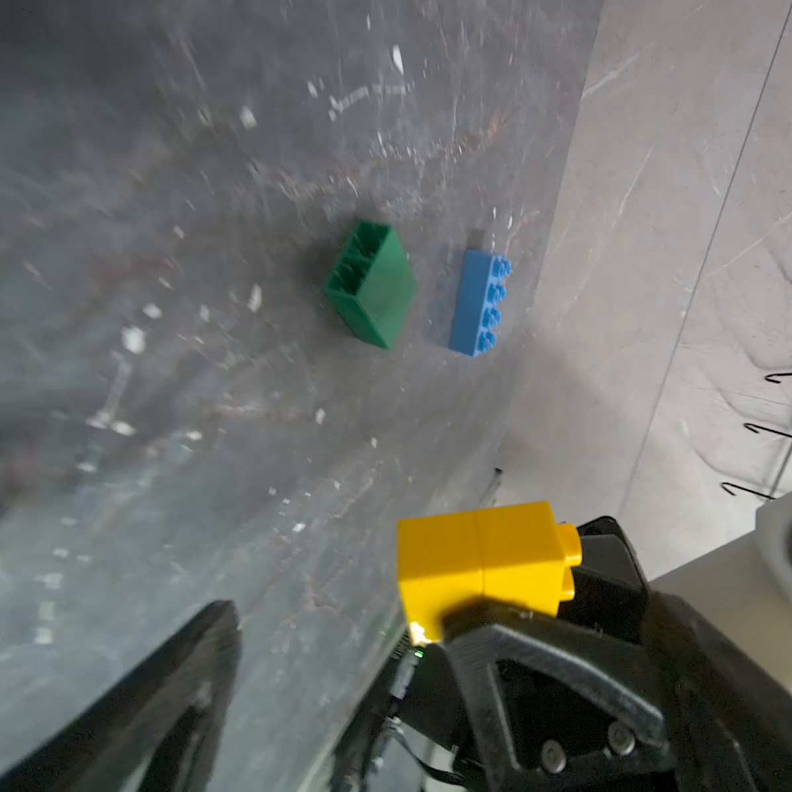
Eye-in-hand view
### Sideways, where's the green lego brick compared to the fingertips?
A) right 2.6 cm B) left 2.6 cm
B

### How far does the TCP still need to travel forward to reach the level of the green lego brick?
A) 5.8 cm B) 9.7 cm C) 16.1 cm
B

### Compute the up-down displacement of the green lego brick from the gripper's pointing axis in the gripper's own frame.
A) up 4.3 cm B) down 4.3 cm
A

